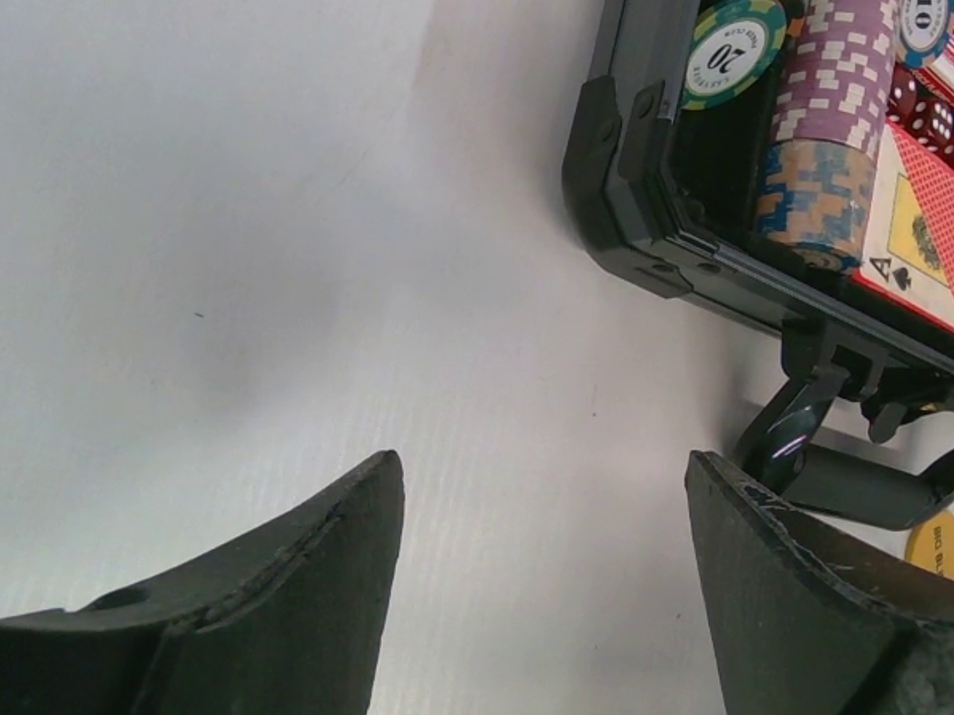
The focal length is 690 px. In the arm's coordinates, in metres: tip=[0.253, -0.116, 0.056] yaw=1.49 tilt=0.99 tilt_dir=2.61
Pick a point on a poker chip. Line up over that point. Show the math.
Poker chip: pixel (739, 29)
Going straight down, the gripper lands at: (446, 444)
Offset right in the picture ≈ 0.078 m
Offset up in the picture ≈ 0.121 m
Picture right, in the arm's axes = (cos(yaw), sin(yaw)) = (cos(1.49), sin(1.49)) = (0.081, 0.997)
Picture up, in the arm's axes = (-sin(yaw), cos(yaw)) = (-0.997, 0.081)
Move = offset right * picture right + offset up * picture up = 0.078 * (0.081, 0.997) + 0.121 * (-0.997, 0.081) = (-0.114, 0.088) m
New position = tip + move = (0.253, -0.116) + (-0.114, 0.088) = (0.139, -0.028) m
Length of the move = sqrt((-0.114)^2 + 0.088^2) = 0.144 m
Already lined up (within 0.02 m)? 0.144 >= 0.02, so no
